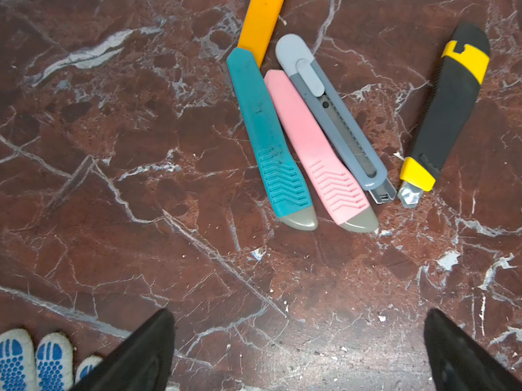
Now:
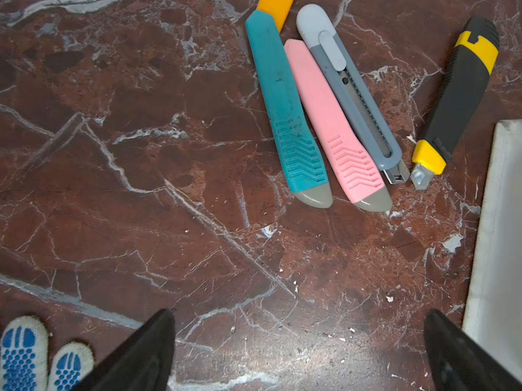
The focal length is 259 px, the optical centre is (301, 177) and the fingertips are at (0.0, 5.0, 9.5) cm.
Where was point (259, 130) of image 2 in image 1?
[245, 158]
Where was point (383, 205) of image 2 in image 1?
[369, 226]
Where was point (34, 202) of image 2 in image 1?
[58, 235]
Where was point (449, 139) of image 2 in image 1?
[438, 154]
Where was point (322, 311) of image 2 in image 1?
[313, 330]
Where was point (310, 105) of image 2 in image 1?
[291, 132]
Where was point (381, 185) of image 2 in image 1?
[365, 206]
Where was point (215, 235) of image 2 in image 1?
[209, 259]
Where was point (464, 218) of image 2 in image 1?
[461, 234]
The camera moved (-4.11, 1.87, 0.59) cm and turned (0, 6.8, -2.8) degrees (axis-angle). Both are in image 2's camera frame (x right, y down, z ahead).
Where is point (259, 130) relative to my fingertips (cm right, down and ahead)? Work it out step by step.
Match in image 1: (245, 158)
Lens distortion: small
Corrected for the turn = (245, 158) rotated by (0, -6.8, 2.8) degrees = (213, 154)
Parallax in x = 213 − 259 = -46 px
Pixels from centre = 213 − 301 = -88 px
Depth = (focal length × move right − pixels from centre × move ahead) / parallax = (259 × (-4.11) − (-88) × 0.59) / (-46) = (-1064.49 − (-51.92)) / (-46) = -1012.57 / (-46) = 22.0 cm
Right of the camera ≈ -3.6 cm
Down from the camera ≈ -3.8 cm
Offset = (right, down, depth) − fingertips = (-3.6, -3.8, 22.0) − (0.0, 5.0, 9.5) = (-3.6, -8.8, 12.5) cm
Between the fingers? no
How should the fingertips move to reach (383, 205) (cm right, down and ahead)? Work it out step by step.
Match in image 1: (369, 226)
Lens distortion: small
Corrected for the turn = (369, 226) rotated by (0, -6.8, 2.8) degrees = (335, 227)
Parallax in x = 335 − 383 = -48 px
Pixels from centre = 335 − 301 = 34 px
Depth = (focal length × move right − pixels from centre × move ahead) / parallax = (259 × (-4.11) − 34 × 0.59) / (-48) = (-1064.49 − 20.06) / (-48) = -1084.55 / (-48) = 22.6 cm
Right of the camera = (x − centre x) × depth / focal length = (383 − 301) × 22.6 / 259 = 7.2 cm
Down from the camera = (y − centre y) × depth / focal length = (205 − 177) × 22.6 / 259 = 2.4 cm
Offset = (right, down, depth) − fingertips = (7.2, 2.4, 22.6) − (0.0, 5.0, 9.5) = (7.2, -2.6, 13.1) cm
Between the fingers? no
